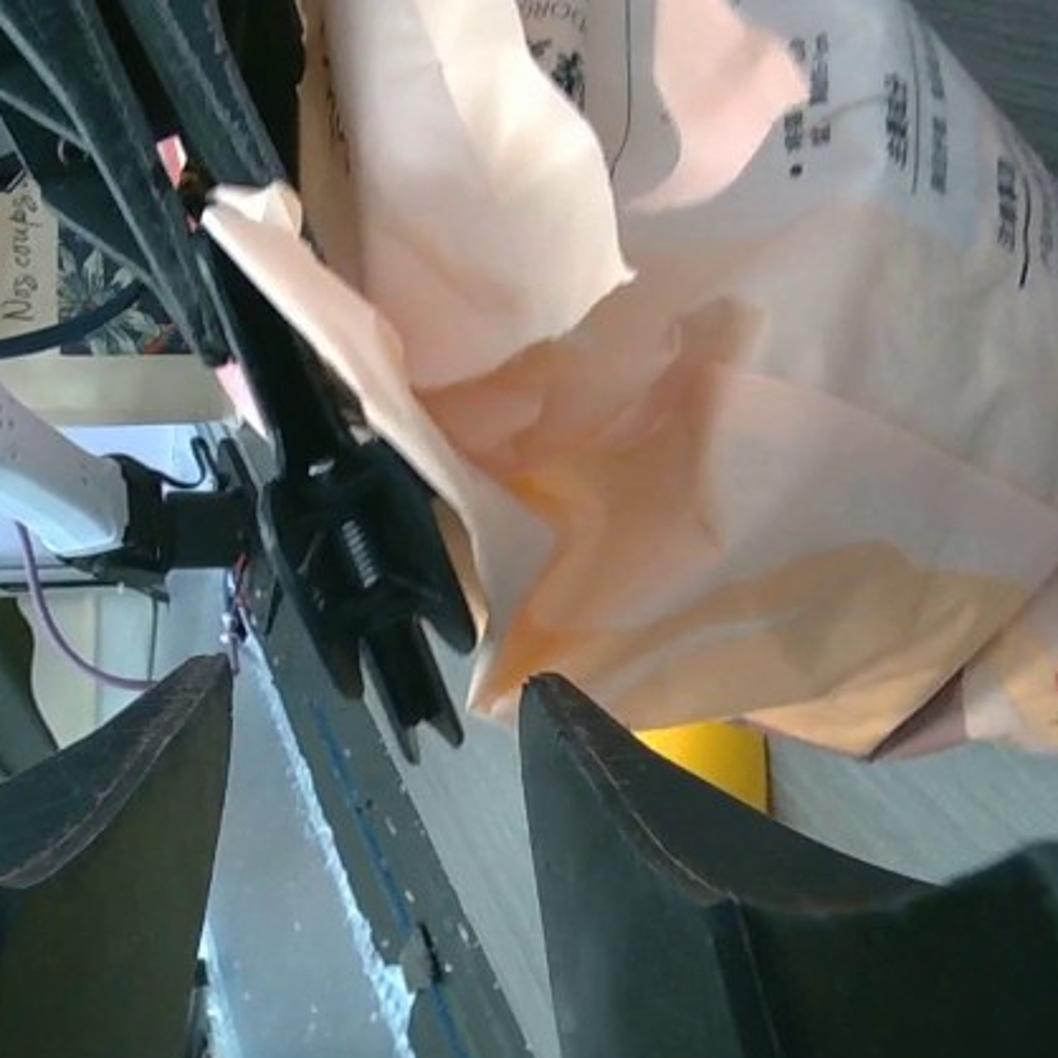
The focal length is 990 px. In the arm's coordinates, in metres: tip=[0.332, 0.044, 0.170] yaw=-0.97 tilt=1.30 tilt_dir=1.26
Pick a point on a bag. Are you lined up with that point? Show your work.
Bag: pixel (760, 365)
Where the gripper would land if lowered straight down: (640, 672)
Gap right in the picture ≈ 0.019 m
Gap up in the picture ≈ 0.050 m
Picture right, in the arm's axes = (cos(yaw), sin(yaw)) = (cos(-0.97), sin(-0.97)) = (0.565, -0.825)
Picture up, in the arm's axes = (-sin(yaw), cos(yaw)) = (0.825, 0.565)
Move = gap right * picture right + gap up * picture up = 0.019 * (0.565, -0.825) + 0.050 * (0.825, 0.565) = (0.052, 0.013) m
Goal = tip + move = (0.332, 0.044) + (0.052, 0.013) = (0.384, 0.057) m
Distance to move = sqrt(0.052^2 + 0.013^2) = 0.054 m
Lined up (within 0.02 m)? 0.054 >= 0.02, so no
